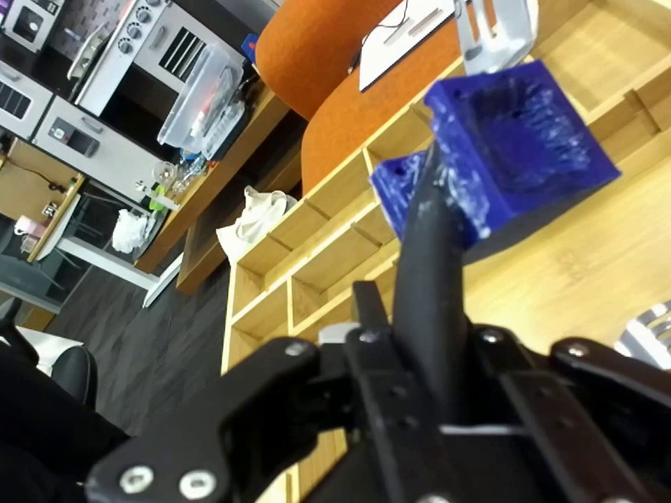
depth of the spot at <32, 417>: 0.84m
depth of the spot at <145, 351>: 2.54m
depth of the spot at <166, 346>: 2.35m
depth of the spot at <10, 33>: 1.68m
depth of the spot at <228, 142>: 1.84m
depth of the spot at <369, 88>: 0.90m
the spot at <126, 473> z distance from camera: 0.08m
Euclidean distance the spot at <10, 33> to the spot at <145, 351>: 1.52m
